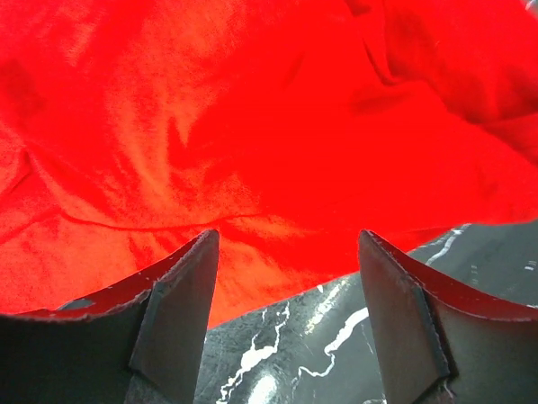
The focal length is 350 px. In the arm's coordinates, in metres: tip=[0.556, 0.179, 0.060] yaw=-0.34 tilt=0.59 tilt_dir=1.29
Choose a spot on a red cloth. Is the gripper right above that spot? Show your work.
Red cloth: at (289, 112)
Where the gripper would land: (290, 212)
Error right in the image ≈ 0.000 m
Error up in the image ≈ 0.050 m
Image right, in the arm's axes = (cos(yaw), sin(yaw)) = (cos(-0.34), sin(-0.34)) = (0.943, -0.333)
Image up, in the arm's axes = (-sin(yaw), cos(yaw)) = (0.333, 0.943)
Move = error right × image right + error up × image up = 0.000 × (0.943, -0.333) + 0.050 × (0.333, 0.943) = (0.017, 0.047) m
Goal = tip + move = (0.556, 0.179) + (0.017, 0.047) = (0.573, 0.226) m
Length of the move = √(0.017² + 0.047²) = 0.050 m
Lined up (within 0.02 m)? 0.050 ≥ 0.02, so no
